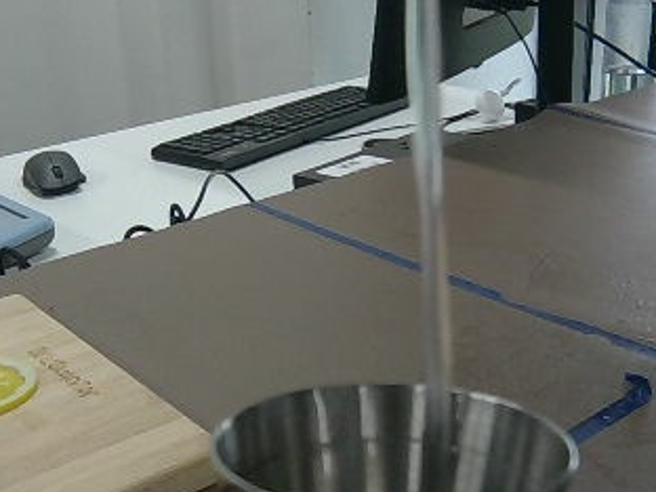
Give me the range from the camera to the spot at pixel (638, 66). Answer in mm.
1256

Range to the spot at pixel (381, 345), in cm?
55.8

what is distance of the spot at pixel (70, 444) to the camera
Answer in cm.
43.9

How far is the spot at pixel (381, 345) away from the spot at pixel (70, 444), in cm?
19.2

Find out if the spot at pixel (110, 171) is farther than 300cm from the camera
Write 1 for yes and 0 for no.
0

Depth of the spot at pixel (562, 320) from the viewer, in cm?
58.2

